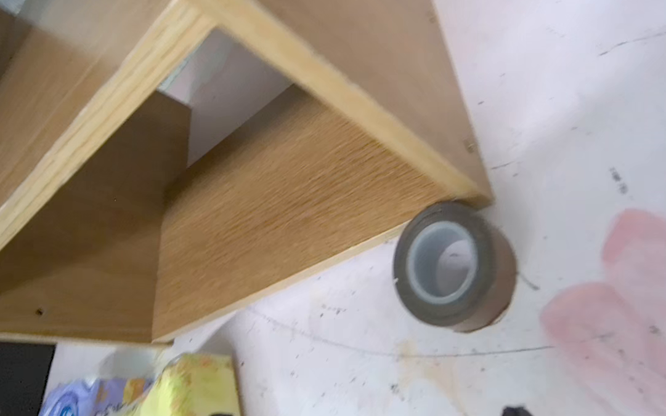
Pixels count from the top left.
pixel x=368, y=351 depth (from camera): 0.244 m
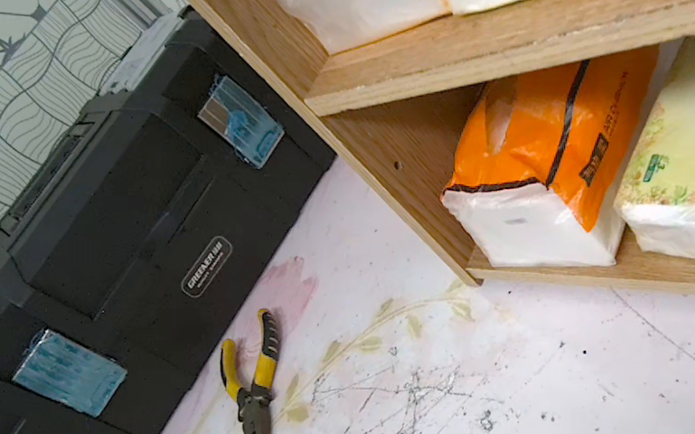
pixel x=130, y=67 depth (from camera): 0.664 m
